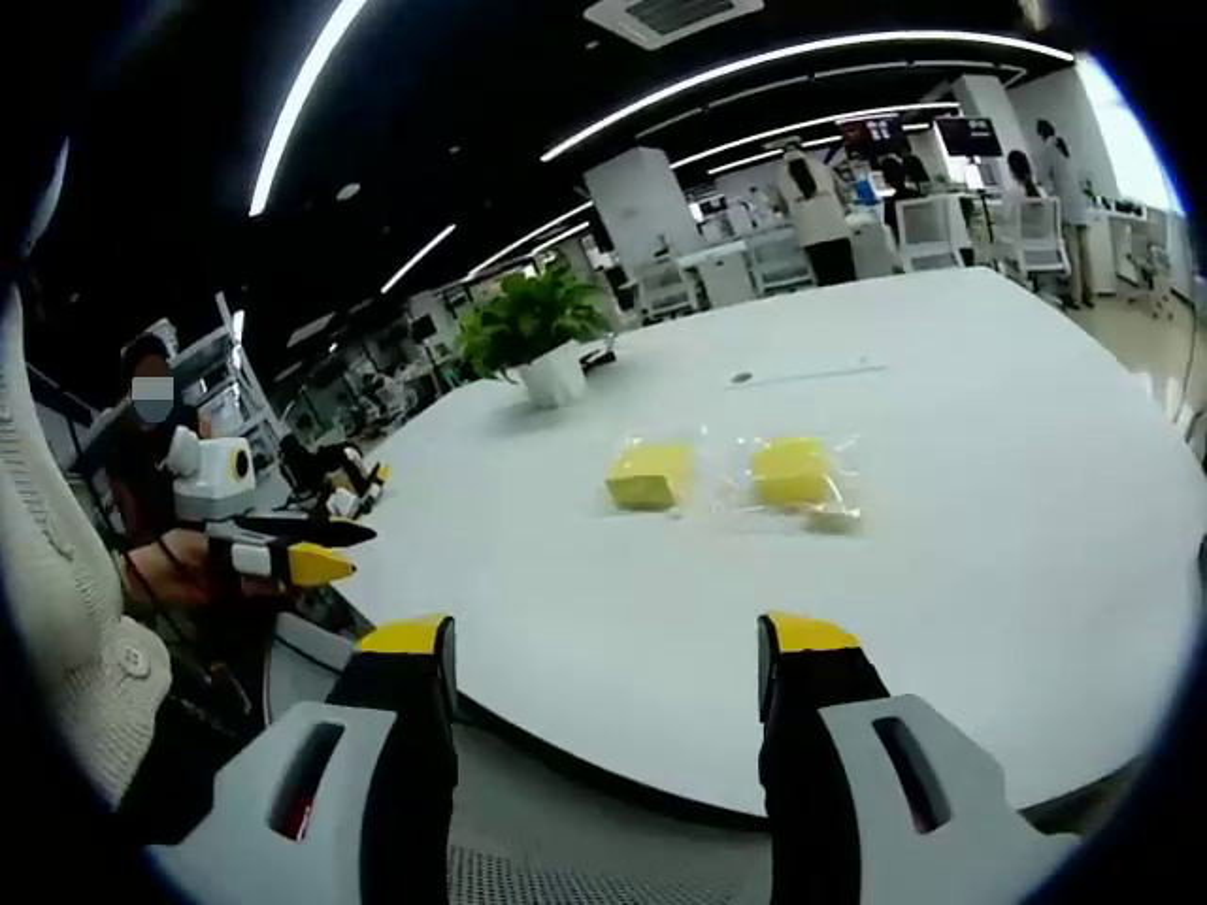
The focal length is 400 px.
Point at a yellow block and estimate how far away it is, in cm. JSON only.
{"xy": [651, 472], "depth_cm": 43.3}
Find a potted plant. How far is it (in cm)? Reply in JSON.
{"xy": [525, 330], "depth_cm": 76.6}
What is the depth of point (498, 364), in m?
0.892
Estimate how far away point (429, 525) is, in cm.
66.1
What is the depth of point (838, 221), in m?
2.075
